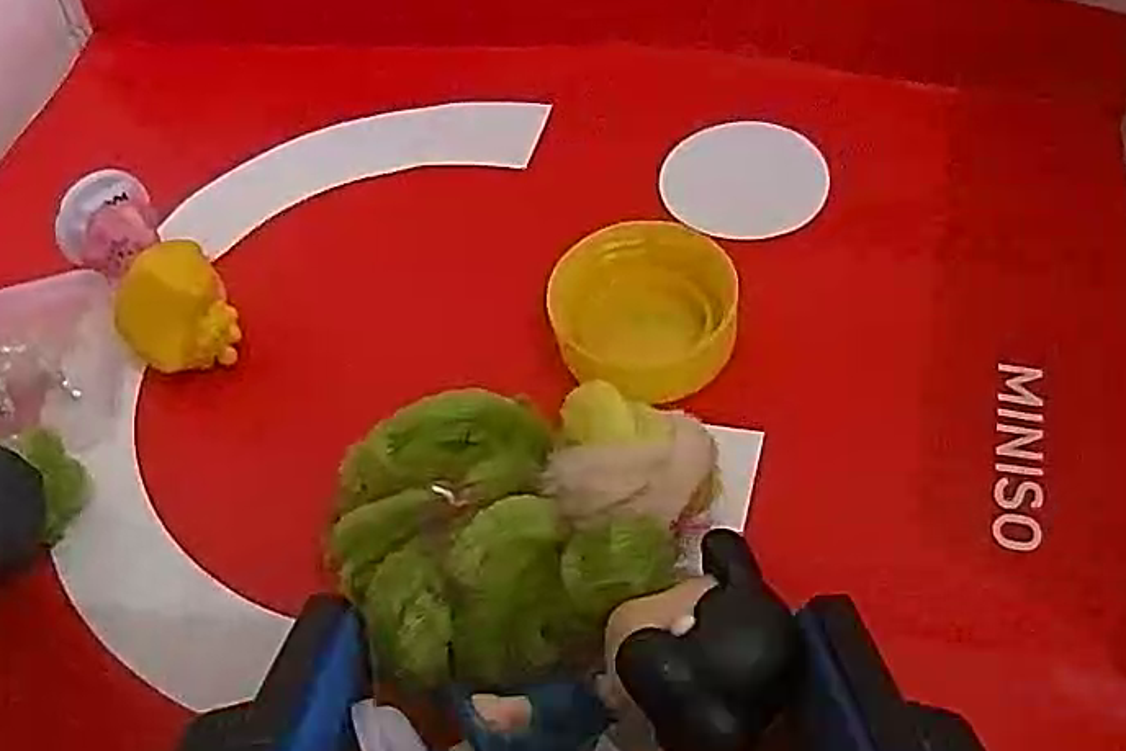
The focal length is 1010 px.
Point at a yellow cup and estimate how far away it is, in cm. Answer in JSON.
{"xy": [647, 298], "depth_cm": 16.3}
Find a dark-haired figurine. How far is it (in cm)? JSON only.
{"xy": [702, 660], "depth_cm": 10.5}
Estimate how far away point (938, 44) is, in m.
0.187
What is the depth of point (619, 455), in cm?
12.9
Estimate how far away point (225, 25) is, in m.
0.230
